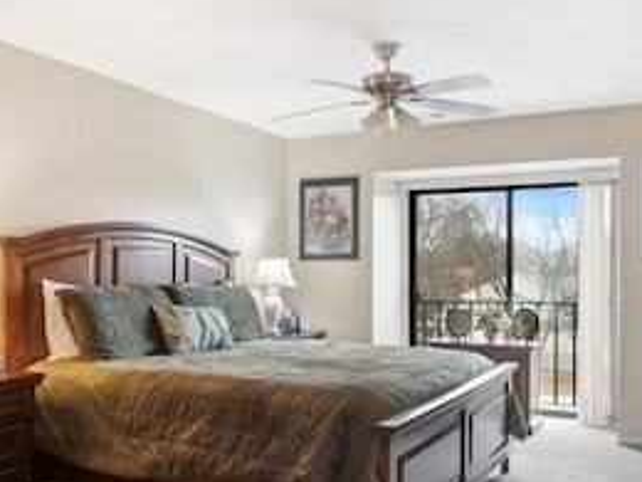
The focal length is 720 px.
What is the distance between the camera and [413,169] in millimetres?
6379

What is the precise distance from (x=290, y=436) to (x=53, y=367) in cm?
156

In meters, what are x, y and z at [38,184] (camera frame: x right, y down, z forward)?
(-1.72, -0.34, 4.37)

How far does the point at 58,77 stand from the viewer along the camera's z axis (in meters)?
4.54

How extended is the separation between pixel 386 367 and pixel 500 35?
6.26 ft

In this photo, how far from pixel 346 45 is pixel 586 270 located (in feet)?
10.8

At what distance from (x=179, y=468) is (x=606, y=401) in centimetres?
421

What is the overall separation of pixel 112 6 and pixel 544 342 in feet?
16.2

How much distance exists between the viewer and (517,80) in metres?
4.87

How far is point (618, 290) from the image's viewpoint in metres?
5.72

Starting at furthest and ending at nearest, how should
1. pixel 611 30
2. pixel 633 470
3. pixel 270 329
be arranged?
1. pixel 270 329
2. pixel 633 470
3. pixel 611 30

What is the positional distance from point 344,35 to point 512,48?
99 cm

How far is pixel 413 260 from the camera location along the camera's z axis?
726cm

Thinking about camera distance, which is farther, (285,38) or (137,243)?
(137,243)

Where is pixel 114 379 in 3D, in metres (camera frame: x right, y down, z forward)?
(-1.04, 0.70, 3.57)

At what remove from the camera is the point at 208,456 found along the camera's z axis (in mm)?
3204

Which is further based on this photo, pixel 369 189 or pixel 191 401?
pixel 369 189

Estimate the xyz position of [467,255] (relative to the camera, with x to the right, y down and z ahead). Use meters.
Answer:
(1.44, 0.16, 7.06)

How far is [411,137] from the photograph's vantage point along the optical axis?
6354 millimetres

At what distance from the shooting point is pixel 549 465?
4788mm

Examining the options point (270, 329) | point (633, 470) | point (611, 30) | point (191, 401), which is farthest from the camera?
point (270, 329)

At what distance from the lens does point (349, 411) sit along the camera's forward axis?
296 centimetres

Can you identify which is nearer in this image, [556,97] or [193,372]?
[193,372]
